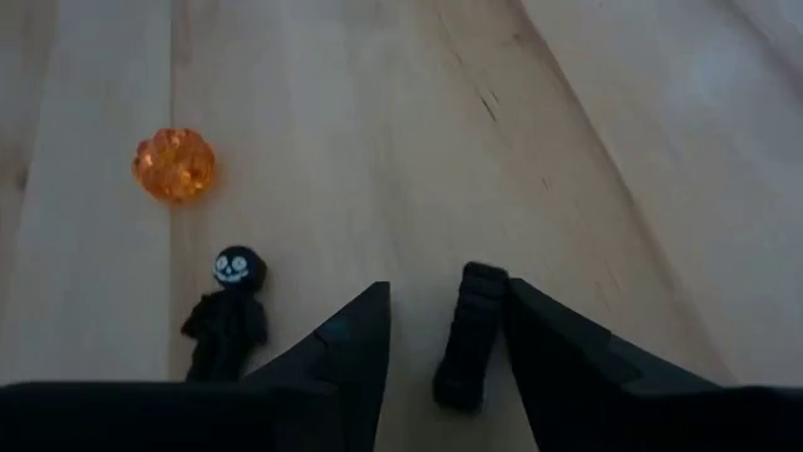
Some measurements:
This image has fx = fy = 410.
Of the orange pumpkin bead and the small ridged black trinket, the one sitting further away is the orange pumpkin bead.
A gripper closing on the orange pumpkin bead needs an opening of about 2.2 cm.
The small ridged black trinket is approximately 1.1 cm in width.
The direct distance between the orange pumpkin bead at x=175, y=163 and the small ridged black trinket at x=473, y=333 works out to 9.7 cm.
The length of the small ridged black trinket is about 3.6 cm.
